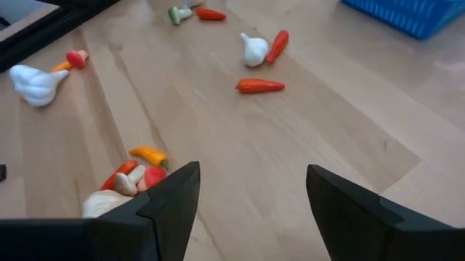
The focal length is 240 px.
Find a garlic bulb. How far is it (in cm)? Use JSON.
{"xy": [256, 44], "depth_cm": 28.3}
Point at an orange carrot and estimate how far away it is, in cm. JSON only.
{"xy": [281, 39], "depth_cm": 29.9}
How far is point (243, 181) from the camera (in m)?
0.232
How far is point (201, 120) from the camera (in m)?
0.281
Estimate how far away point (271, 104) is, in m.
0.267
